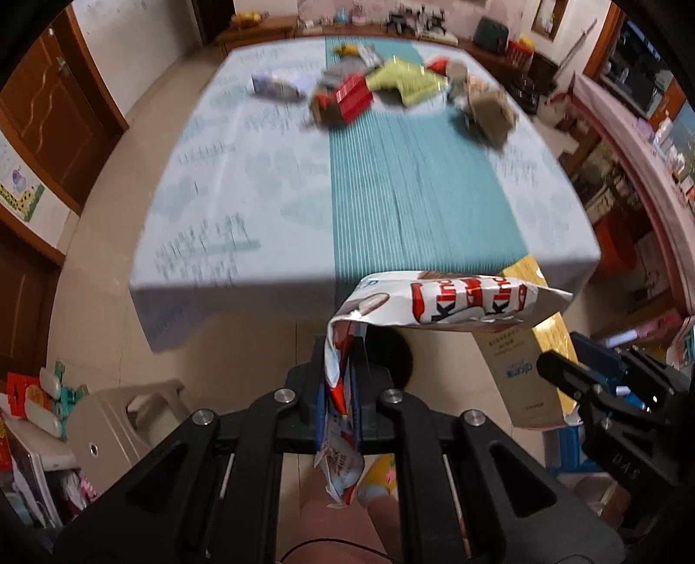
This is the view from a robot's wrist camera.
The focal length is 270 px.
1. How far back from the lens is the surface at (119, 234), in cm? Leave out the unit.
107.5
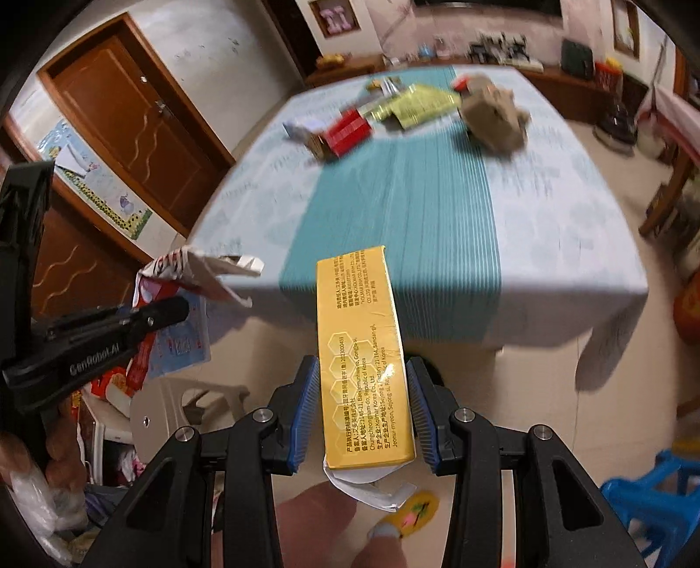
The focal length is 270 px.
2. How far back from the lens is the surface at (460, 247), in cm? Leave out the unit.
25.6
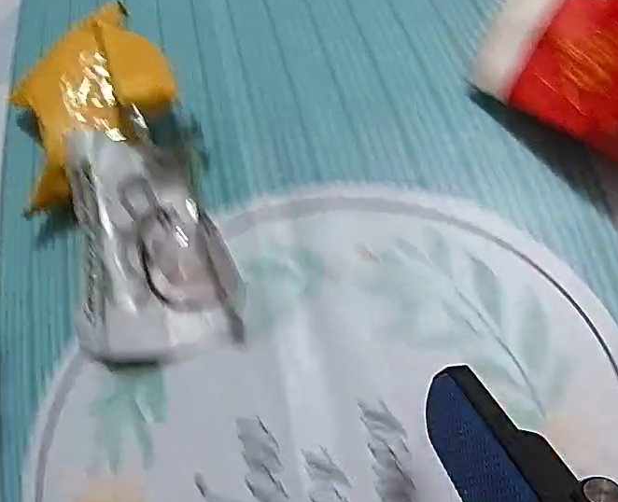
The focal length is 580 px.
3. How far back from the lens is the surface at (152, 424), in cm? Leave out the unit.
18.3
